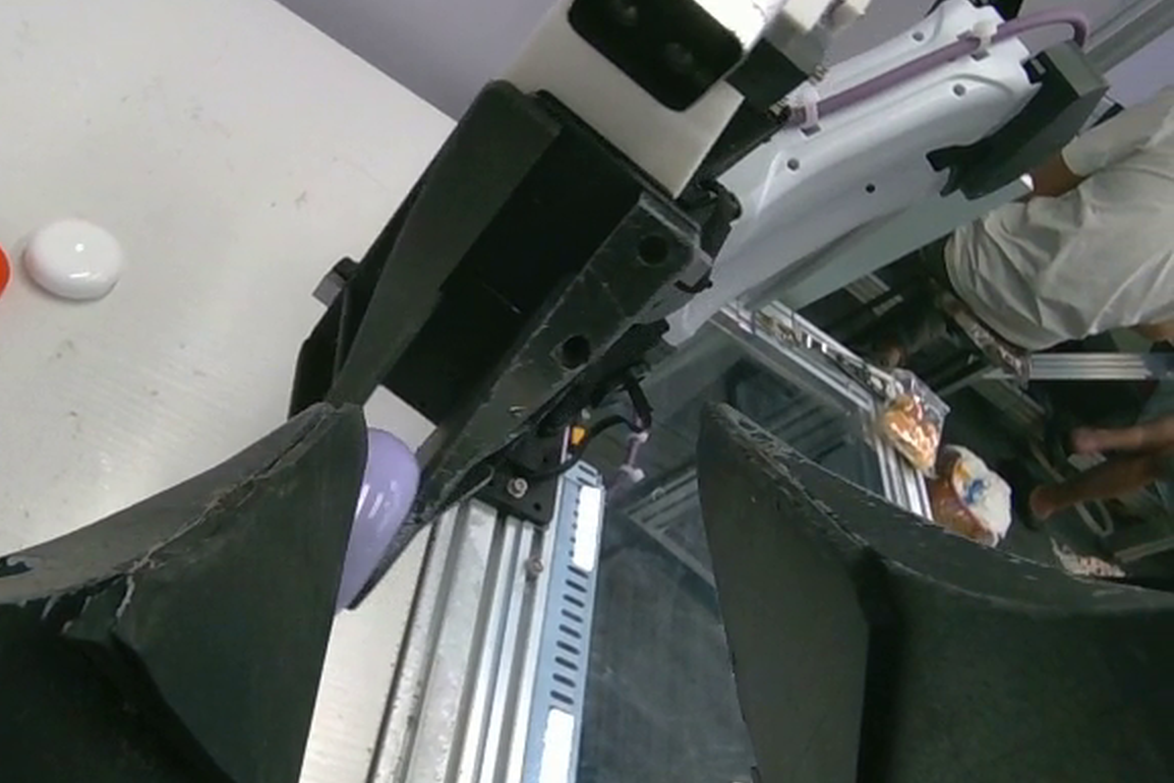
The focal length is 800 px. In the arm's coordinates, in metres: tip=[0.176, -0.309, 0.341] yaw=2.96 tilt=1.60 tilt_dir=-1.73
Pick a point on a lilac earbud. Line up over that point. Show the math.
Lilac earbud: pixel (389, 487)
Where the gripper would land: (415, 514)
Error right in the image ≈ -0.008 m
Error up in the image ≈ 0.003 m
Image right, in the arm's axes = (cos(yaw), sin(yaw)) = (cos(2.96), sin(2.96)) = (-0.984, 0.181)
Image up, in the arm's axes = (-sin(yaw), cos(yaw)) = (-0.181, -0.984)
Move = error right × image right + error up × image up = -0.008 × (-0.984, 0.181) + 0.003 × (-0.181, -0.984) = (0.007, -0.004) m
New position = tip + move = (0.176, -0.309) + (0.007, -0.004) = (0.183, -0.313) m
Length of the move = √(0.007² + (-0.004)²) = 0.008 m
Lined up before moving (within 0.02 m)? 0.008 < 0.02, so yes
